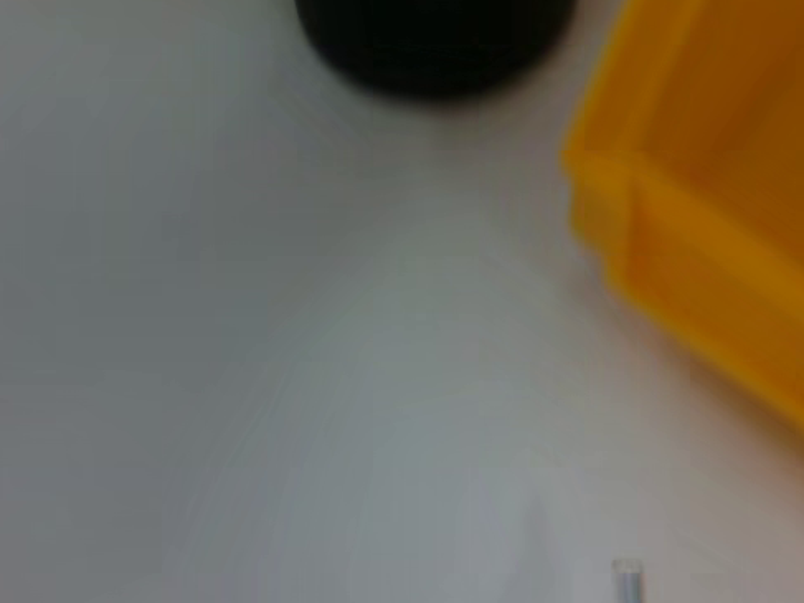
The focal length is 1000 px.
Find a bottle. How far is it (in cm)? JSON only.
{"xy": [418, 17], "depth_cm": 24.6}
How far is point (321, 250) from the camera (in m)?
0.260
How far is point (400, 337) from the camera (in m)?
0.249
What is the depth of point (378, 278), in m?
0.256
